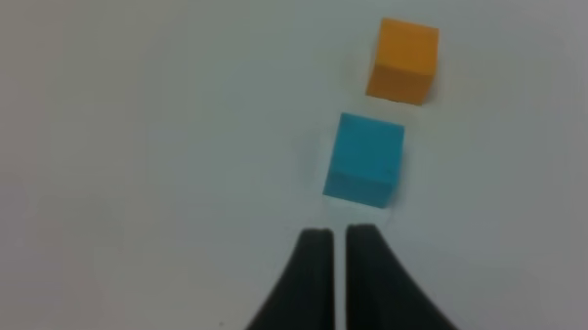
Q: To back off from the orange cube near (402, 61), should the gripper slide right or left?
A: left
Q: With the orange cube near (402, 61) as the fixed target, is the blue cube near (363, 157) moved down or up in the image?
A: up
Q: Judging by the picture, is the gripper right of the blue cube near (363, 157) or left of it?
A: left
Q: Would 40 cm of travel straight ahead put the fingertips further forward than the orange cube near (402, 61)? Reply YES or NO.
A: YES
